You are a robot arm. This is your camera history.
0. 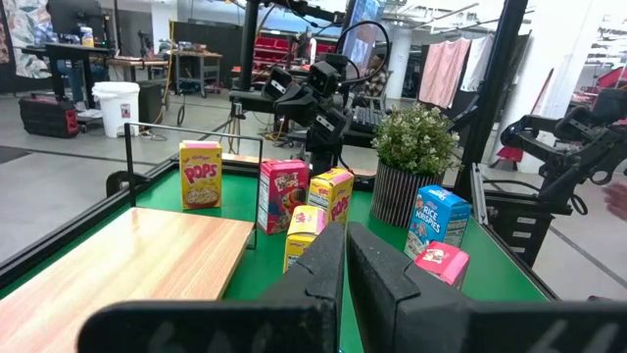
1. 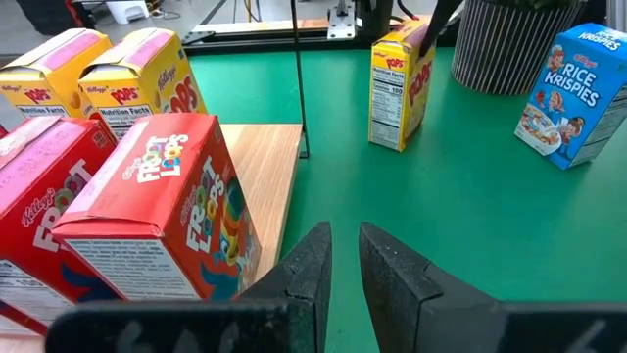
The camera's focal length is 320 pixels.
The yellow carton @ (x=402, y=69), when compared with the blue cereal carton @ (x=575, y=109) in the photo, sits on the left.
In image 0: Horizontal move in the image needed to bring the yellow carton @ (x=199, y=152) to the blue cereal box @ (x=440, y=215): right.
